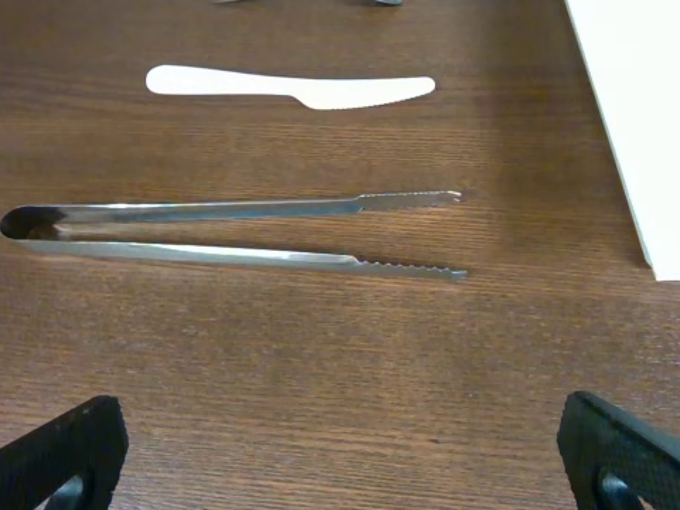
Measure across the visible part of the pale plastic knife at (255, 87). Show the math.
Actual span ≈ 17.1 cm
Edge pixels: (146, 82), (420, 95)
Span in pixels = √((420 - 146)² + (95 - 82)²) = 274 px
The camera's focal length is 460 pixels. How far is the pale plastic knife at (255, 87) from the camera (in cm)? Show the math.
Distance = focal length × actual span / span in pixels = 460 × 17.1 / 274 = 28.7 cm
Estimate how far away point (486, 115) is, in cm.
24.8
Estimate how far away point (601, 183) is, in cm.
22.2
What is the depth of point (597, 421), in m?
0.083
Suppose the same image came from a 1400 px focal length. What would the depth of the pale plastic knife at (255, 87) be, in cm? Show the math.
Distance = focal length × actual span / span in pixels = 1400 × 17.1 / 274 = 87.4 cm
